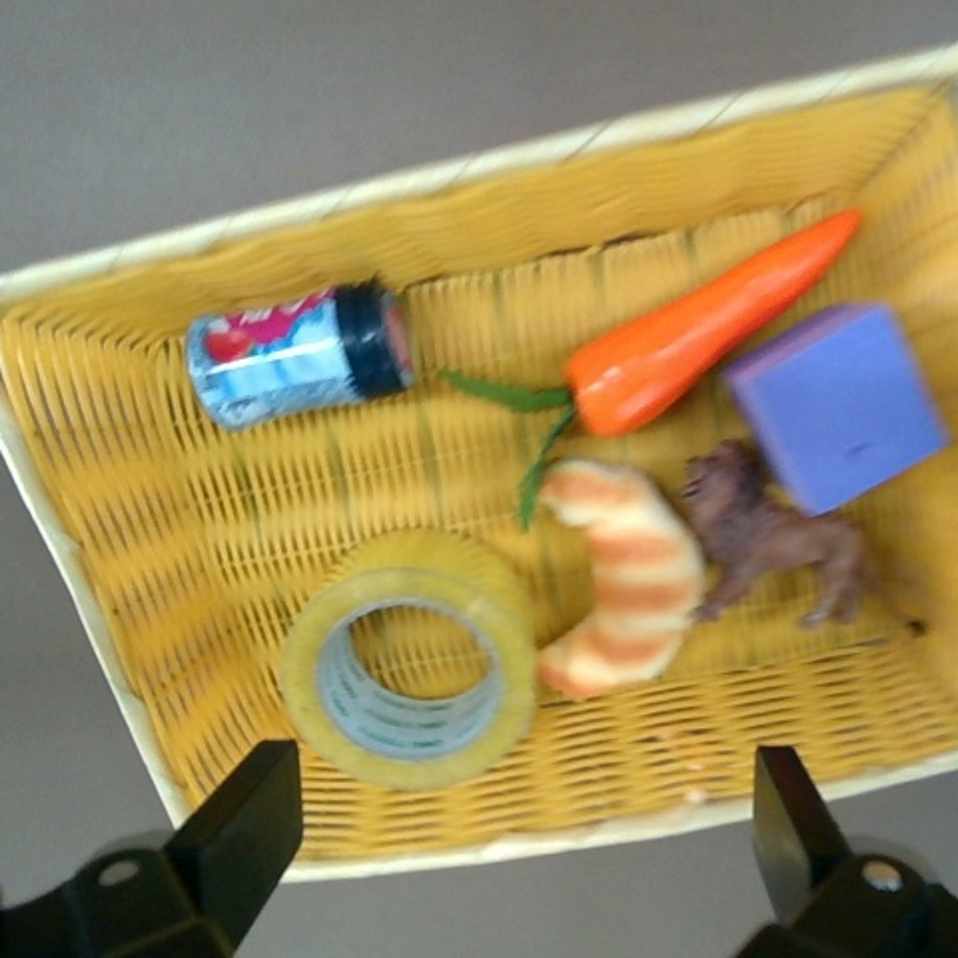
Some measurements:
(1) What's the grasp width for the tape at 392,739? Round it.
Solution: 11 centimeters
